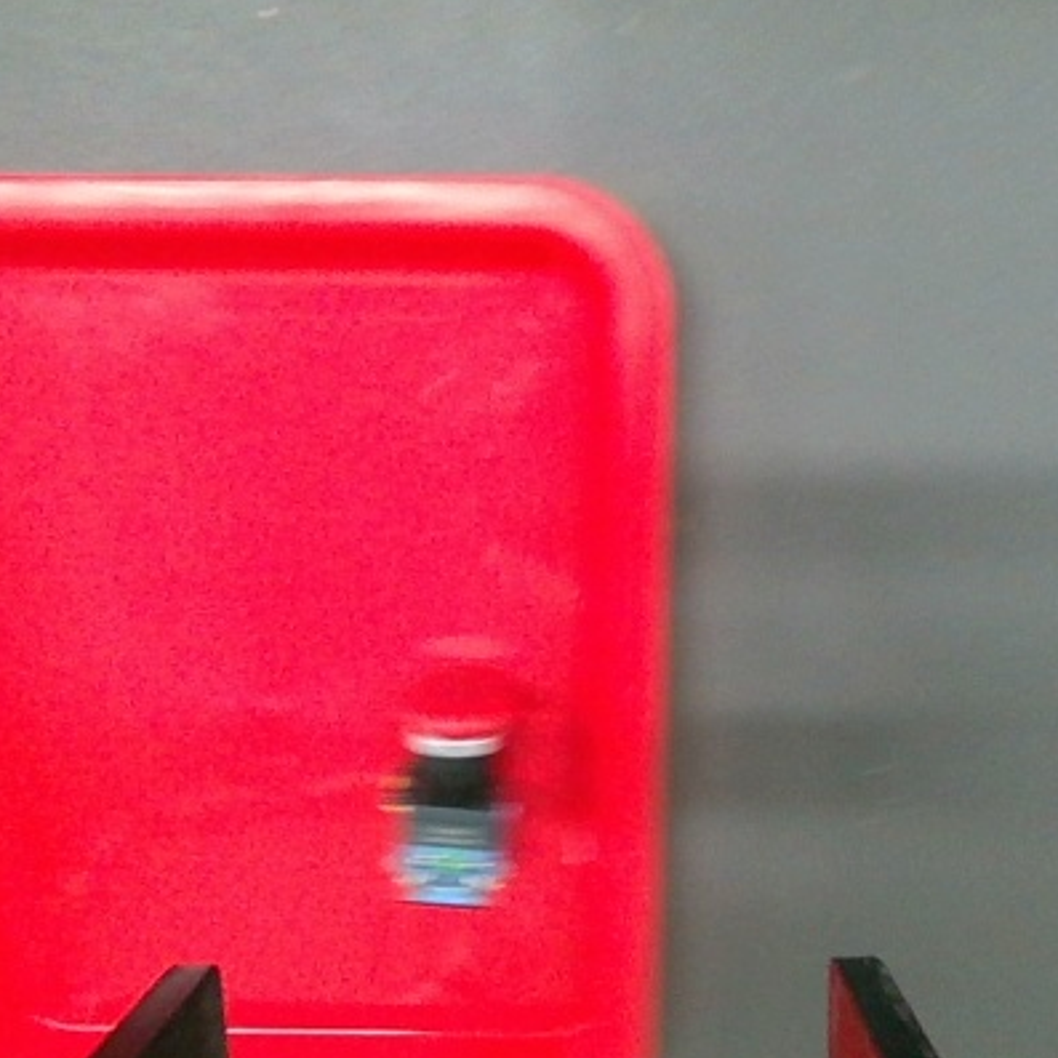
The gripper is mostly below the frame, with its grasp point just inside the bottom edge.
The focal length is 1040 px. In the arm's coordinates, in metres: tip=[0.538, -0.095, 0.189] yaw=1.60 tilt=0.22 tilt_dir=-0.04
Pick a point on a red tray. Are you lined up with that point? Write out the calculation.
Red tray: at (158, 473)
Going straight down, the gripper lands at: (574, 642)
Error right in the picture ≈ -0.134 m
Error up in the picture ≈ 0.061 m
Picture right, in the arm's axes = (cos(yaw), sin(yaw)) = (cos(1.60), sin(1.60)) = (-0.029, 1.000)
Picture up, in the arm's axes = (-sin(yaw), cos(yaw)) = (-1.000, -0.029)
Move = error right × picture right + error up × picture up = -0.134 × (-0.029, 1.000) + 0.061 × (-1.000, -0.029) = (-0.057, -0.136) m
Target = tip + move = (0.538, -0.095) + (-0.057, -0.136) = (0.481, -0.231) m
Length of the move = √((-0.057)² + (-0.136)²) = 0.147 m
Lined up (within 0.02 m)? 0.147 ≥ 0.02, so no
